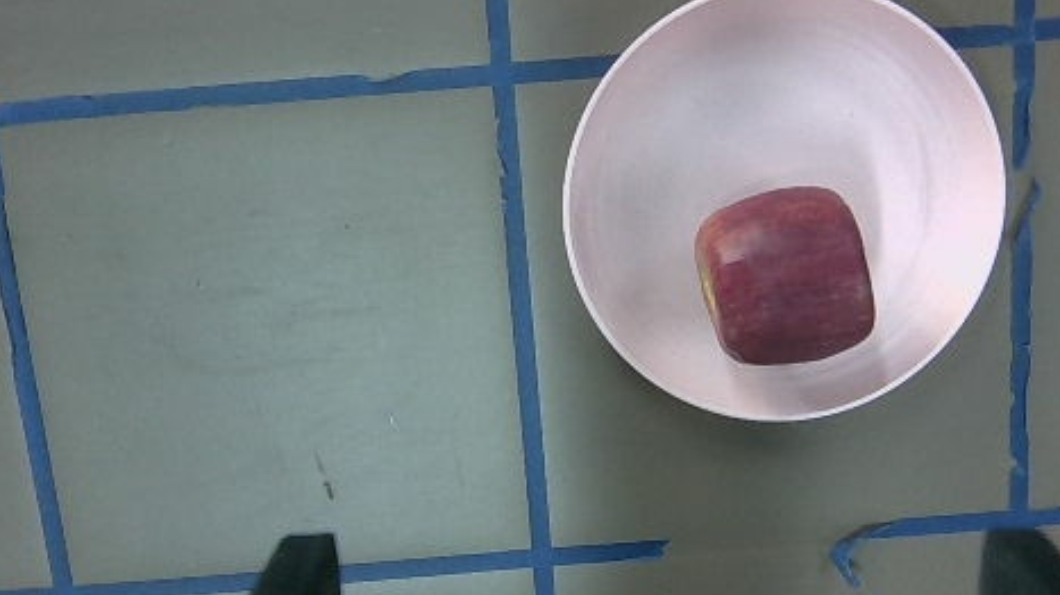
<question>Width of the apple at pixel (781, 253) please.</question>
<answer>Probably around 6.6 cm.</answer>
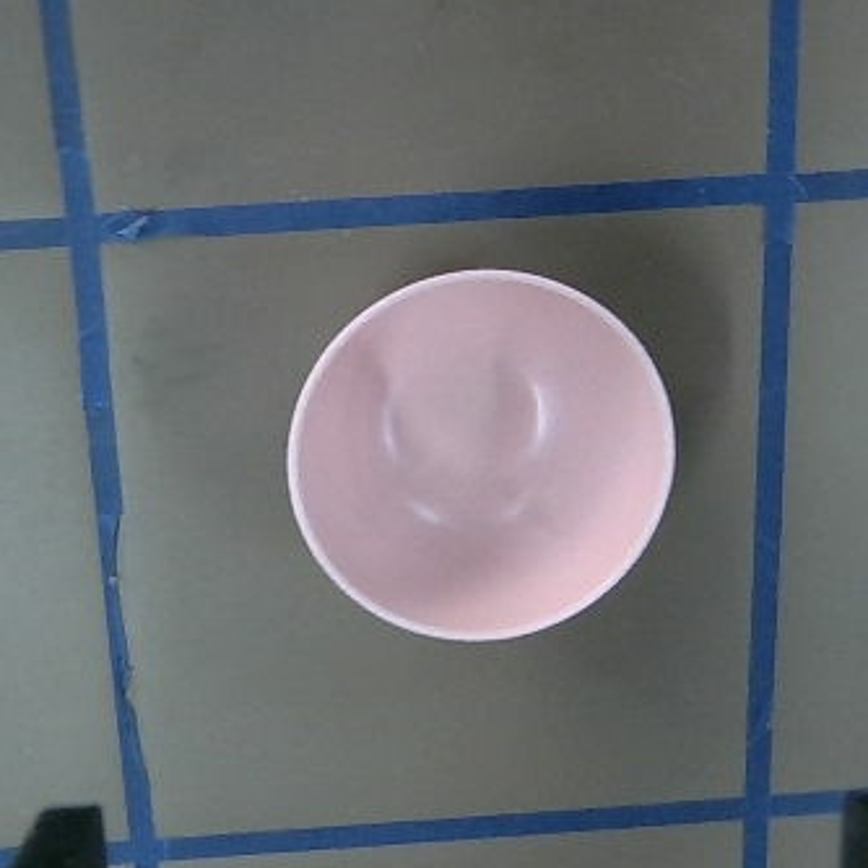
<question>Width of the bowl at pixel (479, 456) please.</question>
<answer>Probably around 11.9 cm.</answer>
